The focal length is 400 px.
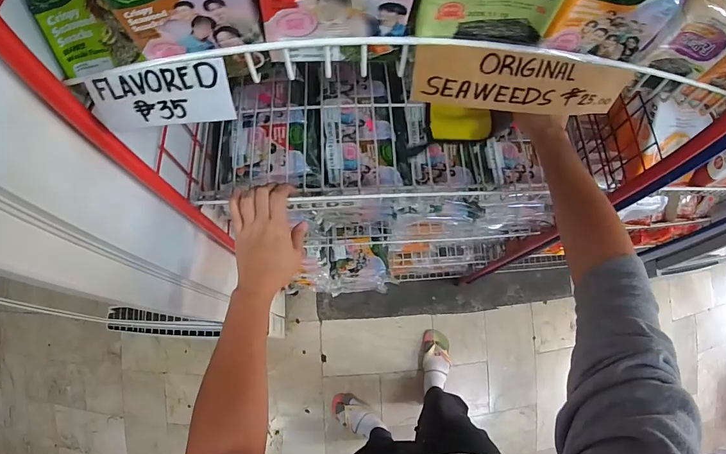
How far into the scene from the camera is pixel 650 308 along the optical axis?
290 mm

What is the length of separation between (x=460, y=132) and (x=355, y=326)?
0.966 meters

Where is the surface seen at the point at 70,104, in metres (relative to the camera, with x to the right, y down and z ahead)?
(-0.217, -0.093, 0.225)

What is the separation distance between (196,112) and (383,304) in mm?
1230

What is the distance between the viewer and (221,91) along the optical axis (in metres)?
0.242

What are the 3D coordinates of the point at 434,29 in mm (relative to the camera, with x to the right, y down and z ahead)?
(46, -121, 219)

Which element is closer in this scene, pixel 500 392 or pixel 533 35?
pixel 533 35

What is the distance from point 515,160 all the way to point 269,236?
425mm

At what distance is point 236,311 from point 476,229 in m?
0.499

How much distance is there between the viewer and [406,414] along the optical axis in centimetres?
127.8

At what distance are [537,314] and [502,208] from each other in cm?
91.6

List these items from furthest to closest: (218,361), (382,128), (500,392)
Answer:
(500,392)
(382,128)
(218,361)

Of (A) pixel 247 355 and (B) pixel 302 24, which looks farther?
(A) pixel 247 355

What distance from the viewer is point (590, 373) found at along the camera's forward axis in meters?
0.263

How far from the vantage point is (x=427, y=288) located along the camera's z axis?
1.415m

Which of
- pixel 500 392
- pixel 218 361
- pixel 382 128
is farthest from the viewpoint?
pixel 500 392

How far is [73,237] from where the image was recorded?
0.890ft

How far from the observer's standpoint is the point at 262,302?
1.469ft

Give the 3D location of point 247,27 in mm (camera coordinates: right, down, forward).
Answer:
(-66, -118, 205)

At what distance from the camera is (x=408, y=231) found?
2.774 feet

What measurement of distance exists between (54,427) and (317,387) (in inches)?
49.46

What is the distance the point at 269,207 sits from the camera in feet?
1.569

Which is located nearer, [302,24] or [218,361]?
[302,24]
